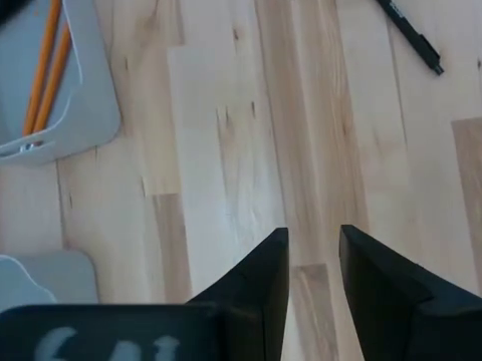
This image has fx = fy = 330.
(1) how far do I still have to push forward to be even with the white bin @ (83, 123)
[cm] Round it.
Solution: That'd be 18 cm.
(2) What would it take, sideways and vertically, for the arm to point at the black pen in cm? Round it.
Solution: Approximately 11 cm to the right and 8 cm up.
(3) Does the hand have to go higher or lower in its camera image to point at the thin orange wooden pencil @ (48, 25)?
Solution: Go up to aim at the thin orange wooden pencil @ (48, 25).
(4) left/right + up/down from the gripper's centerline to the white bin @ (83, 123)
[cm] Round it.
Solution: 18 cm to the left and 1 cm up.
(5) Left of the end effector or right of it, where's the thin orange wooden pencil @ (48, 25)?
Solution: For the thin orange wooden pencil @ (48, 25), it's left.
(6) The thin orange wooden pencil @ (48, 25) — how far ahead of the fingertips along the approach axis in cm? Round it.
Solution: 27 cm ahead.
